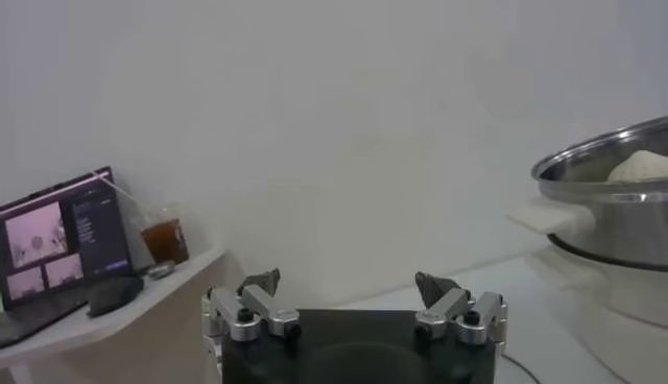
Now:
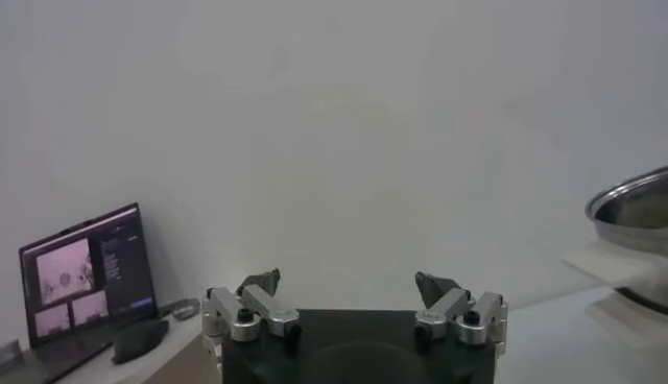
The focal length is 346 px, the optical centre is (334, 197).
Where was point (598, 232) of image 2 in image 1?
[539, 189]
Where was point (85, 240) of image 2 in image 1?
[55, 204]
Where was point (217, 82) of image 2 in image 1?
[189, 44]
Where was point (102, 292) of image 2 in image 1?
[76, 255]
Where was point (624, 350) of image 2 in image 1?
[562, 299]
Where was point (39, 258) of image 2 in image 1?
[8, 221]
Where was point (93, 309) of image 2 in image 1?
[67, 272]
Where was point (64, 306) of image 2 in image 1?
[37, 269]
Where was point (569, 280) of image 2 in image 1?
[524, 242]
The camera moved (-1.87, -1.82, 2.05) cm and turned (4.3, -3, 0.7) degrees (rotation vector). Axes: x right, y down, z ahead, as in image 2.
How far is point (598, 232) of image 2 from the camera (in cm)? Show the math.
Same point in image 1: (539, 189)
Lens distortion: small
Without the rotation = (539, 189) rotated by (-4.3, 3, -0.7) degrees = (565, 212)
Shift in x = 565 − 598 = -33 px
Pixels from centre = 565 − 334 = 231 px
Depth = (focal length × move right − pixels from centre × move ahead) / shift = (346 × (-1.87) − 231 × 2.05) / (-33) = (-647.02 − 473.55) / (-33) = -1120.57 / (-33) = 34.0 cm
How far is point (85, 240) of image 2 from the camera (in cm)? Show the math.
Same point in image 1: (55, 204)
Lens distortion: small
Without the rotation = (55, 204) rotated by (-4.3, 3, -0.7) degrees = (83, 232)
Shift in y = 232 − 240 = -8 px, too small to triangulate
Estimated depth ≈ 80.7 cm
